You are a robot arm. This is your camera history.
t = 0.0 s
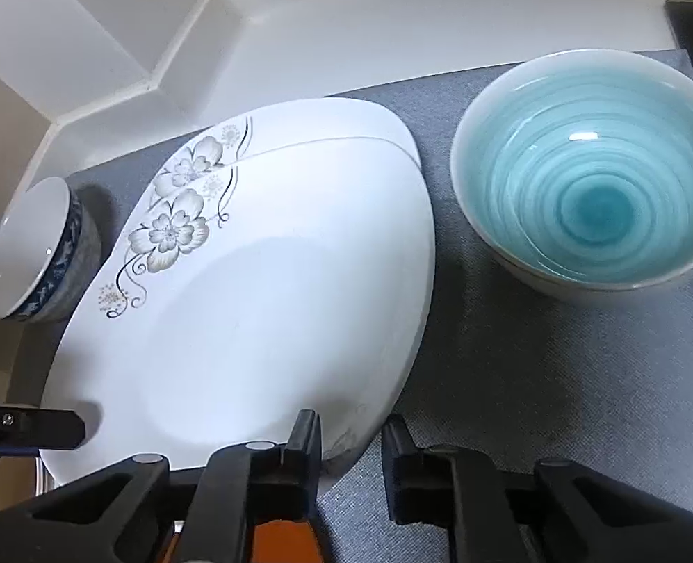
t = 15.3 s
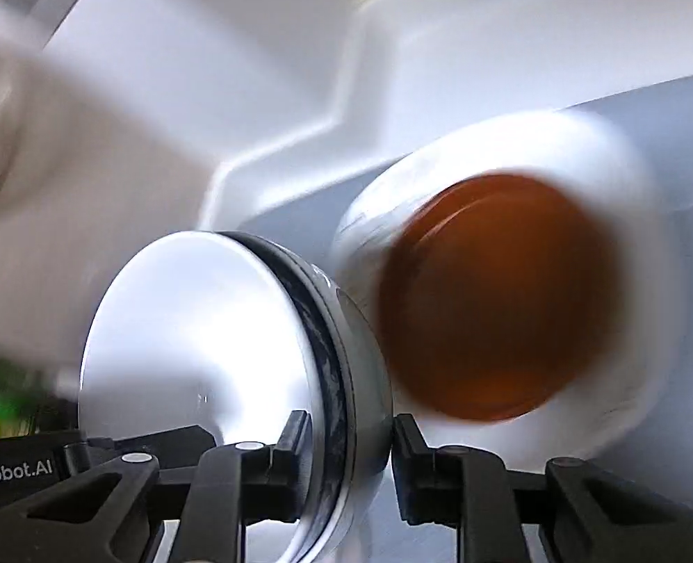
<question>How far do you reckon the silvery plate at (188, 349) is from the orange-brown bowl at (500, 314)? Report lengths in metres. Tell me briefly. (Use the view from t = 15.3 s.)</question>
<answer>Best guess: 0.175 m.</answer>
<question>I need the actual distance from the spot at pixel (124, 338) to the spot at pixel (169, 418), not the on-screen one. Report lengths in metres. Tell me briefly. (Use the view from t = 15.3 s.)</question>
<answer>~0.036 m</answer>
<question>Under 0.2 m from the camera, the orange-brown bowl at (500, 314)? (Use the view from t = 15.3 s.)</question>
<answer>Nope</answer>
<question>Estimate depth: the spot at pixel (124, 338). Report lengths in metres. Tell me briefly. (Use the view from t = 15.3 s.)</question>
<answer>Approximately 0.179 m.</answer>
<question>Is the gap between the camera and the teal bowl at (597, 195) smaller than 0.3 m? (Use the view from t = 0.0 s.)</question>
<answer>Yep</answer>
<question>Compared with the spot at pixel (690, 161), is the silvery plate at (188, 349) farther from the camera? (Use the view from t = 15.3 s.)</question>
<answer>Nope</answer>
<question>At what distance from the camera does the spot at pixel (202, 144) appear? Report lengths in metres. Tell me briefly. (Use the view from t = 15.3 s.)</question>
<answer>It's roughly 0.423 m from the lens.</answer>
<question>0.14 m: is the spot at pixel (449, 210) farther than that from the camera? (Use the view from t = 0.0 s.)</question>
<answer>Yep</answer>
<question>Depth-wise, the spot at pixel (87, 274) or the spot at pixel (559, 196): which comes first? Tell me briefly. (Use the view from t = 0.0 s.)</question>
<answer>The spot at pixel (559, 196) is closer to the camera.</answer>
